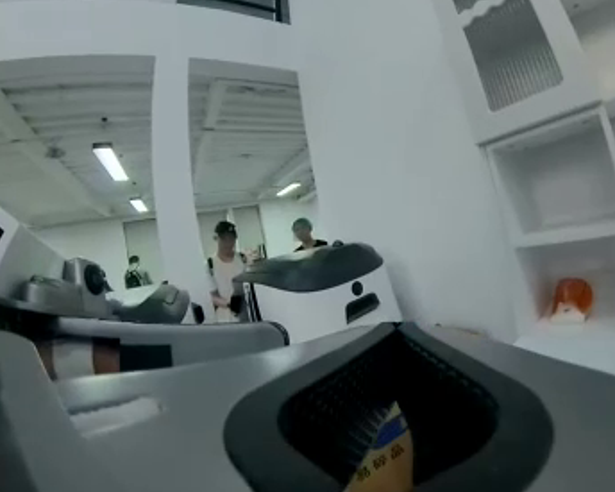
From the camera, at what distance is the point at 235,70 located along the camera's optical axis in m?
1.619

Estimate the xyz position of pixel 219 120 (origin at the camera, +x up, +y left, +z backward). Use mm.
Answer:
(1227, 966, -2701)

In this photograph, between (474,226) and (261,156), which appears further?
(261,156)

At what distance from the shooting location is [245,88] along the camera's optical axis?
2214mm

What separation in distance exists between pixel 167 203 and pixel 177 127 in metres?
0.404

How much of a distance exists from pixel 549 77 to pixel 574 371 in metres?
0.574

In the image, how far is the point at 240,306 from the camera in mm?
1235

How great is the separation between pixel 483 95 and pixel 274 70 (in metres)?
1.639

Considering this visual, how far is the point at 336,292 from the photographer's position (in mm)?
936

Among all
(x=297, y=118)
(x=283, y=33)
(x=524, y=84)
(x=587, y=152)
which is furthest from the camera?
(x=297, y=118)

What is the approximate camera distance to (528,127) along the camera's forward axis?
15.20 inches

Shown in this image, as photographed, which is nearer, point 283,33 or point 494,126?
point 494,126

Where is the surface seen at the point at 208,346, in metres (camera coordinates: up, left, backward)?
(-0.040, 0.041, -0.114)

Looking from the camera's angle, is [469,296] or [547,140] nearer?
[547,140]

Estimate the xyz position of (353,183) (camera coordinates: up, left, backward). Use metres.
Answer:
(0.318, -0.223, -1.356)

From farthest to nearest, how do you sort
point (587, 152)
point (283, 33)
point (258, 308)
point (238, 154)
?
1. point (238, 154)
2. point (283, 33)
3. point (258, 308)
4. point (587, 152)

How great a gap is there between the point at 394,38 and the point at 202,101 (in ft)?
6.539

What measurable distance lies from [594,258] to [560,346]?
0.913 feet

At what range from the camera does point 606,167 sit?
37.5cm

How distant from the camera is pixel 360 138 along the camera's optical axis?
1.231 meters

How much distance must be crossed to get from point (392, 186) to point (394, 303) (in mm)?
492

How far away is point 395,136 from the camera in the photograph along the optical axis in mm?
1019

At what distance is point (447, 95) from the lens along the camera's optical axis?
0.747 metres
